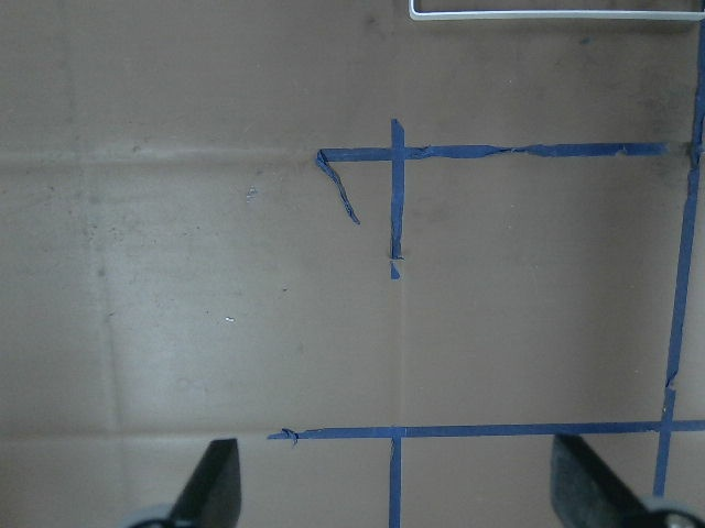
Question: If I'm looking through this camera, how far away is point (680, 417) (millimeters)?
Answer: The depth at point (680, 417) is 453 millimeters.

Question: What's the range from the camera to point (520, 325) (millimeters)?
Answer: Point (520, 325) is at a depth of 436 millimeters.

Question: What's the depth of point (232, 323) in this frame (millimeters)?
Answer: The z-distance from the camera to point (232, 323) is 434 millimeters.

